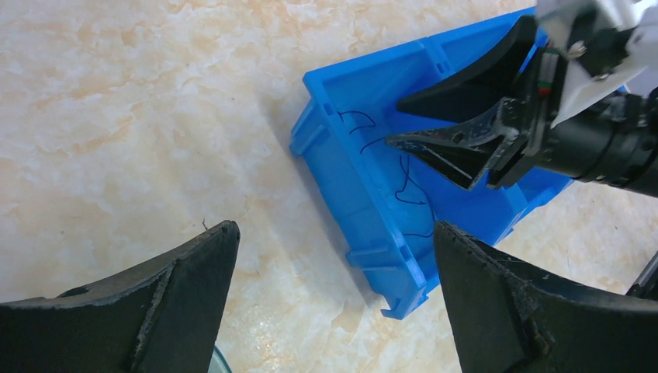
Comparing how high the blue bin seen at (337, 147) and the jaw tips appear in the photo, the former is higher.
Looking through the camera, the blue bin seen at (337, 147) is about 0.295 meters away.
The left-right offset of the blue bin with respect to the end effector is 0.002 meters to the right.
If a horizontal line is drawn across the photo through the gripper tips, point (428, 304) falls below it.
